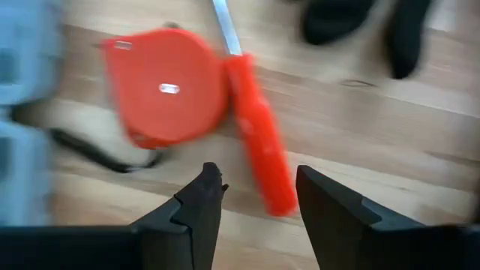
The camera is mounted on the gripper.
What's the camera depth reading for the screwdriver at [253, 115], in centimeters?
12.6 cm
In the end effector frame, what up/down move lines me up with the screwdriver at [253, 115], in centimeters?
Up: 2.1 cm
In the left-right direction, how far is the screwdriver at [253, 115] from the fingers, in centimeters?
Left: 0.3 cm
